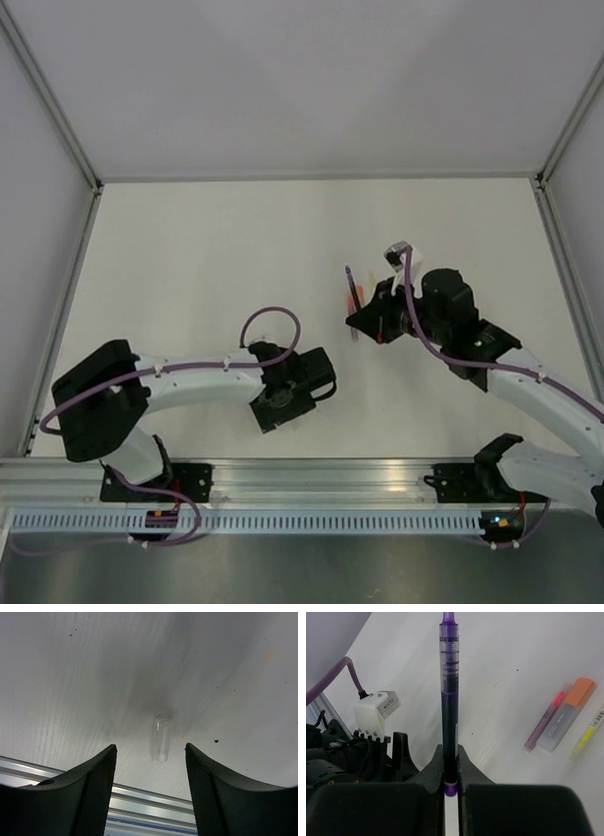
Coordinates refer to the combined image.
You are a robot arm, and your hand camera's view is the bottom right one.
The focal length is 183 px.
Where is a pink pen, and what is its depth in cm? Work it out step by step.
Pixel: (544, 722)
Edge pixels: (526, 750), (564, 690)
Apparent size = sqrt((564 - 526)^2 + (750 - 690)^2) = 71 px
True size ≈ 10.6 cm
Distance = focal length * true size / apparent size = 183 * 10.6 / 71 = 27.3 cm
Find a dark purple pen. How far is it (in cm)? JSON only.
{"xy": [448, 682], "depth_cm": 9.1}
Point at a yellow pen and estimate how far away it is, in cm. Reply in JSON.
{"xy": [588, 734], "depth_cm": 24.7}
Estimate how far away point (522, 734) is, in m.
0.291
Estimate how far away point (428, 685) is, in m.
0.406
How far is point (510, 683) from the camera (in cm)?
31.9
